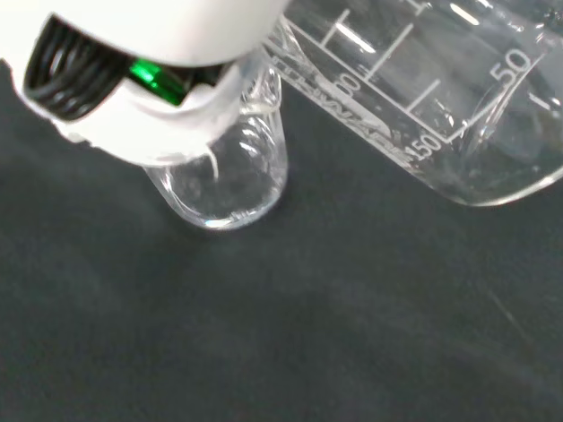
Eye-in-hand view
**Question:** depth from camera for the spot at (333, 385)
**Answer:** Around 228 millimeters

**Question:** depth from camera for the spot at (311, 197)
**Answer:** Around 262 millimeters

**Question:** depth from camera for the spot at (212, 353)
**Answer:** Around 238 millimeters

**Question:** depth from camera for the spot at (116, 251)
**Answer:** Around 260 millimeters

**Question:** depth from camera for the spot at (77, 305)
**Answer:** Around 252 millimeters

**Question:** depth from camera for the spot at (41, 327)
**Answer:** Around 249 millimeters

